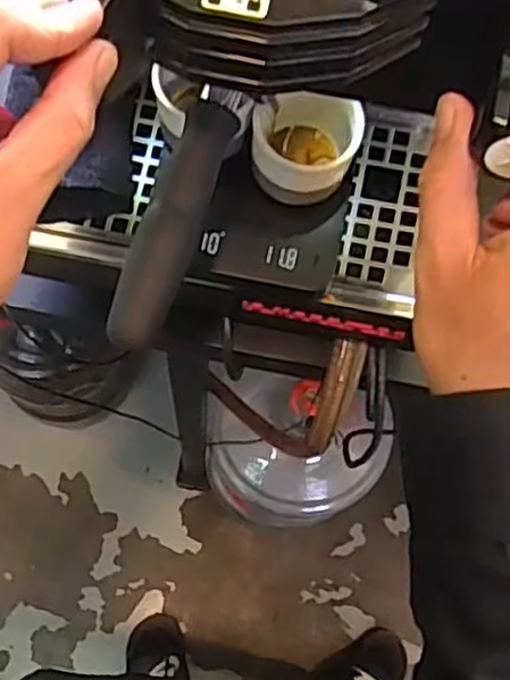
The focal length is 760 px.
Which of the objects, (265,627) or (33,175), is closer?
(33,175)

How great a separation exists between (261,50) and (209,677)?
1.328m

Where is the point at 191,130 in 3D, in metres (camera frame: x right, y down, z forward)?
(-0.035, -0.108, 0.415)

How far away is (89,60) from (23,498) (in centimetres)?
136.2

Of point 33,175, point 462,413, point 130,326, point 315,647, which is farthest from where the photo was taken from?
point 315,647

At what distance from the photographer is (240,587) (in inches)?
57.10

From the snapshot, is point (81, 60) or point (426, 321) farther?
point (426, 321)

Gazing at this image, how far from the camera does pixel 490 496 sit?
1.116 feet

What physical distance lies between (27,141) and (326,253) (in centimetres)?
27.5

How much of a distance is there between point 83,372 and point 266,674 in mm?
686

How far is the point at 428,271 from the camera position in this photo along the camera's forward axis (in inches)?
13.34

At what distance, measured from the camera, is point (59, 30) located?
26.5 cm

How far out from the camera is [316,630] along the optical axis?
1419mm

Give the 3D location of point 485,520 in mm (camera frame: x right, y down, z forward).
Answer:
(102, 80, 340)

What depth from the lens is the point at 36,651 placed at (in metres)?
1.402

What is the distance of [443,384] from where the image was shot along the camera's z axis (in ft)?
1.130

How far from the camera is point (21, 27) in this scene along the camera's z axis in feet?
0.824

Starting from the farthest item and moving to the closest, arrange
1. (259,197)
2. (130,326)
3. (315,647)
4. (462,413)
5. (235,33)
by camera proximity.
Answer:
(315,647)
(259,197)
(130,326)
(462,413)
(235,33)

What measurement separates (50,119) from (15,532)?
4.475 ft

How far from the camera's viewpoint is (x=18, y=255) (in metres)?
0.277

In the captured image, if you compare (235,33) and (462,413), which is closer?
(235,33)

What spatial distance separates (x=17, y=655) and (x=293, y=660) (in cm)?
54.5

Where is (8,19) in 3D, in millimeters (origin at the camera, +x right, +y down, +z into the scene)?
(-77, -98, 246)
